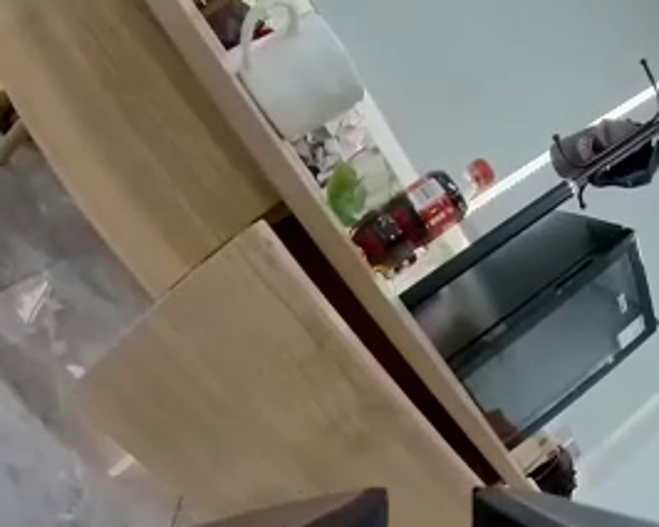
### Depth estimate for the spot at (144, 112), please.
235 millimetres.

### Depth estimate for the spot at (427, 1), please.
1175 millimetres.

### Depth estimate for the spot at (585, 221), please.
917 millimetres.

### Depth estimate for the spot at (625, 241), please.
756 millimetres.

